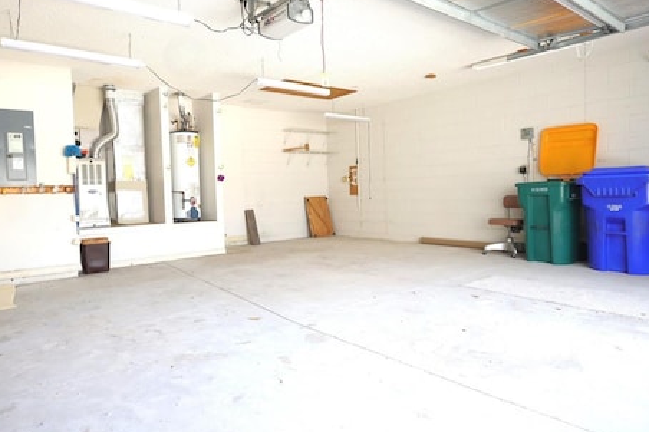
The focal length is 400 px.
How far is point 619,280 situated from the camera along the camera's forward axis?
14.9 ft

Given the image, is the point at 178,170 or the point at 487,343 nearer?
the point at 487,343

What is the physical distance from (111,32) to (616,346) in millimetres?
4969

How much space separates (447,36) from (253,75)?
106 inches

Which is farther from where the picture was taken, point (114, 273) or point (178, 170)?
point (178, 170)

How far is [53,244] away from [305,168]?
5.42 metres

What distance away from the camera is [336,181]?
9.34 metres

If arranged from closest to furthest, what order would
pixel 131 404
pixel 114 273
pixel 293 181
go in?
pixel 131 404 → pixel 114 273 → pixel 293 181

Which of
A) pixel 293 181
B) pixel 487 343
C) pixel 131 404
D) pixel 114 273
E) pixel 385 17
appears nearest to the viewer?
pixel 131 404

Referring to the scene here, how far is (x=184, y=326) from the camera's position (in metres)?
3.01

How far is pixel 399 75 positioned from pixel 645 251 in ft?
12.1

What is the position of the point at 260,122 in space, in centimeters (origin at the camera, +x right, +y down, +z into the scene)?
(-137, -195, 817)

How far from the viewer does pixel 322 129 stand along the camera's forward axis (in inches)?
366

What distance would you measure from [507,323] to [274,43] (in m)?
3.65

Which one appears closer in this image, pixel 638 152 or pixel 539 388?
pixel 539 388

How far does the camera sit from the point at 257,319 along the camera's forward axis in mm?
3206

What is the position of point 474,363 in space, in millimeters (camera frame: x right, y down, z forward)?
(836, 844, 2443)

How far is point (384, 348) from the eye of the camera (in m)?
2.65

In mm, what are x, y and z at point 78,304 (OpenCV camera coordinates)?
(-2385, 859, 3597)

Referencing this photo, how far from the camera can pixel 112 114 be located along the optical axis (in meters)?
5.74

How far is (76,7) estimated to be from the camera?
10.8ft

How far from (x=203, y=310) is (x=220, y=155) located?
4.06m

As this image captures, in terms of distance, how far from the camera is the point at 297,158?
8901 mm
